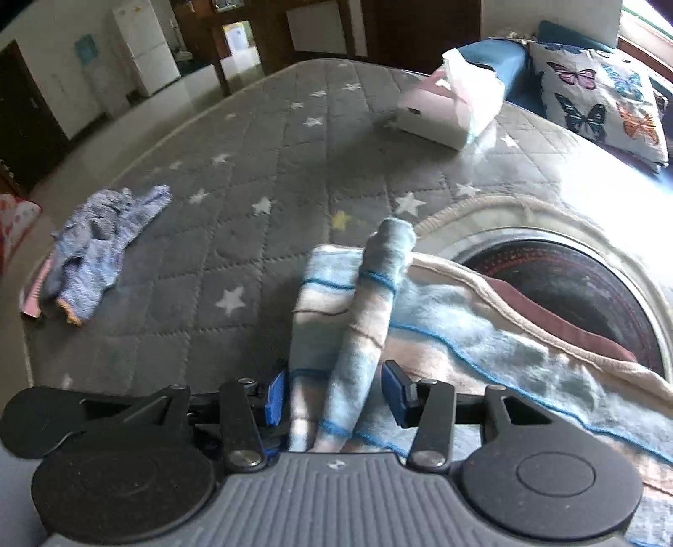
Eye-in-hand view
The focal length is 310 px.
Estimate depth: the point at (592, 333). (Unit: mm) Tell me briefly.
Maybe 170 mm.
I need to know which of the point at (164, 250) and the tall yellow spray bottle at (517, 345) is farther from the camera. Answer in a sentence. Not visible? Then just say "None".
None
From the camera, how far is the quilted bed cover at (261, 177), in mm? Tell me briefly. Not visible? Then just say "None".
Estimated at 304 mm.
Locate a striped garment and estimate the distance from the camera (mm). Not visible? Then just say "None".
(362, 333), 133 mm
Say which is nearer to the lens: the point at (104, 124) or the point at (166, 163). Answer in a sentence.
The closer one is the point at (166, 163).
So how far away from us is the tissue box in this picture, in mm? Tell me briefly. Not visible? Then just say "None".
About 257 mm from the camera.
